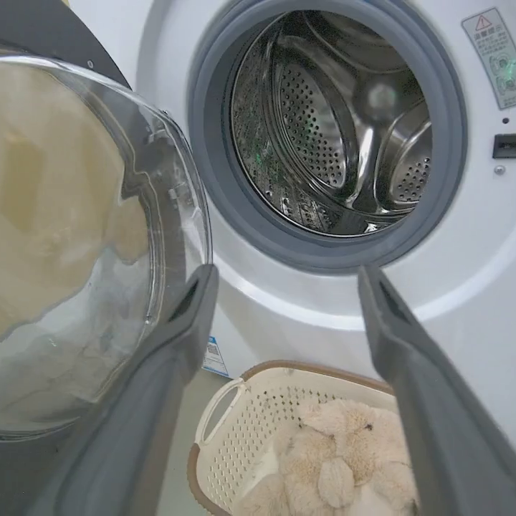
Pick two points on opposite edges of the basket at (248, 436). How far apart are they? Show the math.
Actual span ~ 25.9 cm
Endpoints: (187, 475), (349, 373)
Span in the image = sqrt((349 - 187)**2 + (475 - 373)**2) = 191 px
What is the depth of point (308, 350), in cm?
54.7
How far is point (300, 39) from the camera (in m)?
0.703
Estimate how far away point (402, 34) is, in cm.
29.7
